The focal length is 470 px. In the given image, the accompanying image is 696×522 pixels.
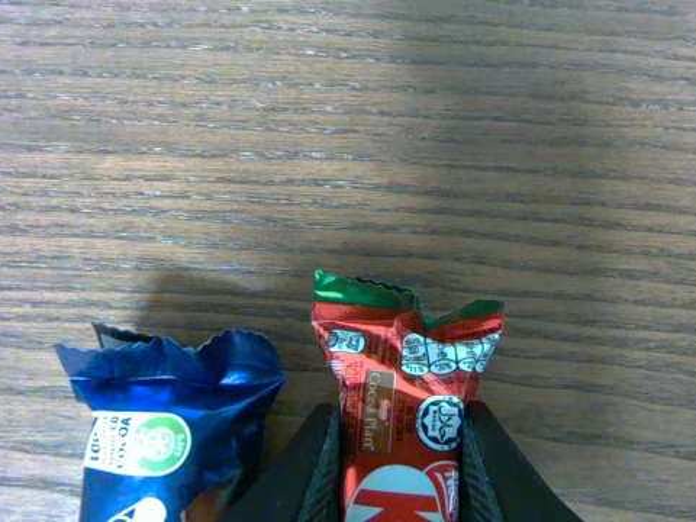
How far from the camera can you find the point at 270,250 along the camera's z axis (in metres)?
0.111

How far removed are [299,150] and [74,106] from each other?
0.181 ft

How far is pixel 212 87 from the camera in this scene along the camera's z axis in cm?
11.7

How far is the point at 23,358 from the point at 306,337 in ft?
0.209

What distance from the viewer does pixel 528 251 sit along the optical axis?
0.348 feet

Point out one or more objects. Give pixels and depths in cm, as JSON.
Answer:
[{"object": "red KitKat bar", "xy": [408, 421], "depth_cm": 8.4}, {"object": "blue packet", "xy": [167, 427], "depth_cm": 8.7}]

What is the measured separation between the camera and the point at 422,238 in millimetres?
109

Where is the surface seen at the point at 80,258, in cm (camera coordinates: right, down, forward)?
(-6.1, 0.0, 11.5)

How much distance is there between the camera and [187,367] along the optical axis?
0.091 meters

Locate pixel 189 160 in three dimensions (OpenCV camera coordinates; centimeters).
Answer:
(-3.7, -2.4, 11.5)

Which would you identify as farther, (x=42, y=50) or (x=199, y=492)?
(x=42, y=50)

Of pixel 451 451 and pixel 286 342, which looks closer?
pixel 451 451

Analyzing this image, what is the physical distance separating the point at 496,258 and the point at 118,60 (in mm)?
103

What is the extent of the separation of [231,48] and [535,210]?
84 millimetres

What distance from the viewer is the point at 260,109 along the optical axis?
11.5 centimetres

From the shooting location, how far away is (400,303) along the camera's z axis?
91 millimetres

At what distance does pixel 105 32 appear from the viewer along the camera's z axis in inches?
4.77
